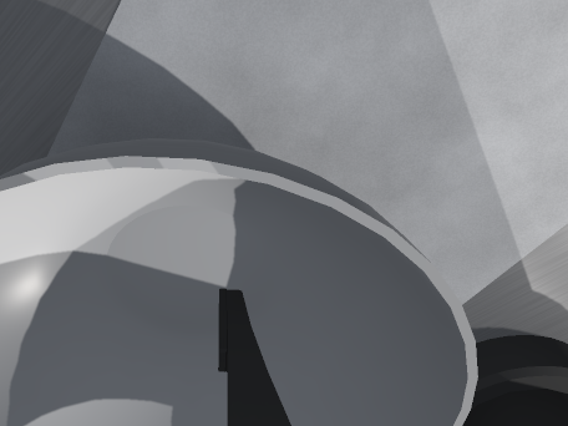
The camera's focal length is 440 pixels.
In the wrist camera image, what side-to-side and up-down translation aligns the tool tip with the spot at pixel (26, 122)?
[a] left: 0.04m, down: 0.03m
[b] right: 0.04m, down: 0.03m
[c] right: 0.04m, up: 0.03m
[d] left: 0.04m, up: 0.03m
=> d
What is the remaining forward travel for the fingers to reach the bowl seen at (142, 312)?
[a] 0.14m
[b] 0.08m
=> b
Say the move that gets the fingers lined up with the spot at pixel (289, 21).
[a] left: 0.06m, down: 0.07m
[b] left: 0.06m, up: 0.07m
[c] right: 0.06m, down: 0.07m
[d] right: 0.06m, up: 0.07m
=> d
Are the gripper and the bowl seen at (142, 312) aligned to within 0.04m?
[a] No
[b] Yes
=> a
What's the remaining forward stroke to the spot at pixel (289, 21)?
[a] 0.06m
[b] 0.03m
[c] 0.02m
=> a
